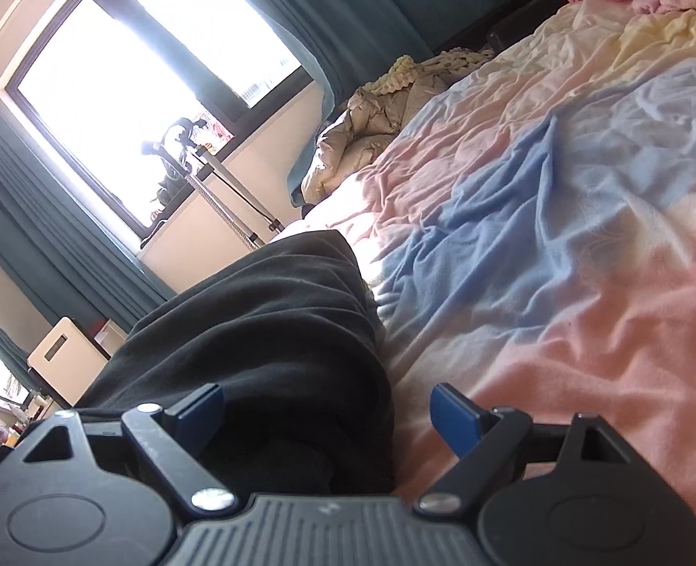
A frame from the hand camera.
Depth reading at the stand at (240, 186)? about 4.5 ft
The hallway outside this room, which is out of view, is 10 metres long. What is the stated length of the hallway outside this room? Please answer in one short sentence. The hallway is stated to be 10 metres long.
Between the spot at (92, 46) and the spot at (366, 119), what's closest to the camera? the spot at (366, 119)
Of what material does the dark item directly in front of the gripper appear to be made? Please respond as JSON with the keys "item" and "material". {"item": "dark item", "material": "fabric"}
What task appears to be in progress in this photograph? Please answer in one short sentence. The gripper appears to be handling a piece of dark cloth on a bed.
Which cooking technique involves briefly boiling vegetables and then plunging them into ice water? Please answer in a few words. Blanching
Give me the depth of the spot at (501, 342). about 0.6 ft
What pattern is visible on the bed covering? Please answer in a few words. Blended pastel patches of several colours
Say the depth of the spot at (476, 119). about 1.6 ft
